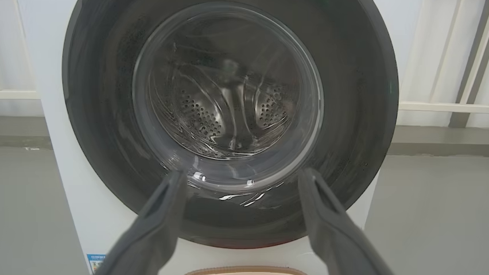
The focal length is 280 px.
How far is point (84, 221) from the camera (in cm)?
53.7
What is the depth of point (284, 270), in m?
0.55
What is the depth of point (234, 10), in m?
0.40
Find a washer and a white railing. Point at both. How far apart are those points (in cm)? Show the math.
Washer: pixel (220, 35), depth ≈ 43.6 cm
White railing: pixel (0, 93), depth ≈ 131.5 cm
Gap in the image plane ≈ 119.4 cm
Depth gap = 131.5 − 43.6 = 87.9 cm
Distance = √(gap in the image plane² + depth gap²) = √(119.4² + 87.9²) = 148.3 cm
